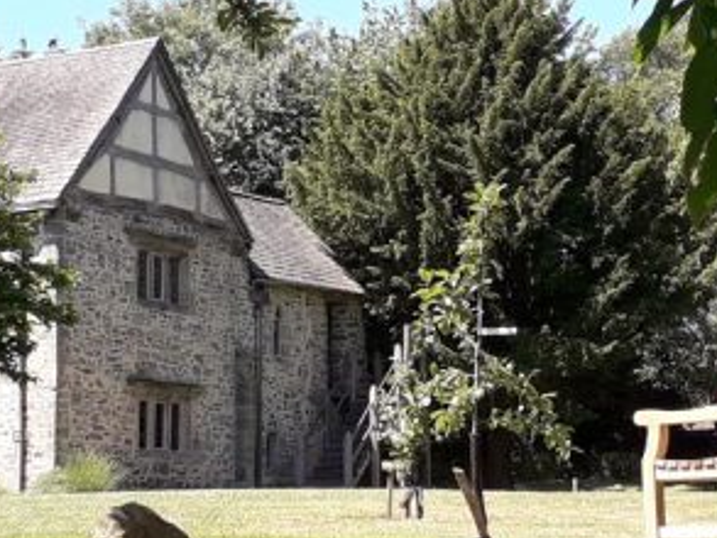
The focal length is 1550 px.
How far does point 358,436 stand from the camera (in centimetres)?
3188

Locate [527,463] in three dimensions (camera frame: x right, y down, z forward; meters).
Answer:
(3.66, 4.22, 33.85)

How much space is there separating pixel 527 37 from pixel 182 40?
69.0 ft

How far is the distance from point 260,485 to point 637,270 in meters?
8.90

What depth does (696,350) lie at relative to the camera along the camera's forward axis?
35.4 m

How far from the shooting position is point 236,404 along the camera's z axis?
30.5 meters

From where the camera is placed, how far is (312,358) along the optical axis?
108ft

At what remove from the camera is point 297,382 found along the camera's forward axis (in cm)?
3238

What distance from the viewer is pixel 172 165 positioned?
28564 mm

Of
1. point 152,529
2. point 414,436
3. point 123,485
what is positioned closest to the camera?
point 152,529

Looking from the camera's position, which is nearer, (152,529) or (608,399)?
(152,529)

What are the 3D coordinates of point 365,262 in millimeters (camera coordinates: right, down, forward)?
(160, -139, 34391)

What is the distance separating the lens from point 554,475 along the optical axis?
34243mm

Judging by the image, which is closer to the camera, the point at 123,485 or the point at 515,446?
the point at 123,485

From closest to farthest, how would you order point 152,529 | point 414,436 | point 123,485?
point 152,529 → point 414,436 → point 123,485

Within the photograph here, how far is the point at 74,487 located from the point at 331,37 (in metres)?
30.3

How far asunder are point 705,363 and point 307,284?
32.1ft

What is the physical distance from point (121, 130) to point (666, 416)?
17.9 meters

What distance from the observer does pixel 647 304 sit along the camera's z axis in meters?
32.1

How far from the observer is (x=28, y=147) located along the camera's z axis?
87.8 feet

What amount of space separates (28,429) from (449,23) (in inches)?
525

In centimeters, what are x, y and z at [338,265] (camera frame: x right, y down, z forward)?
(-43, -8, 3410)
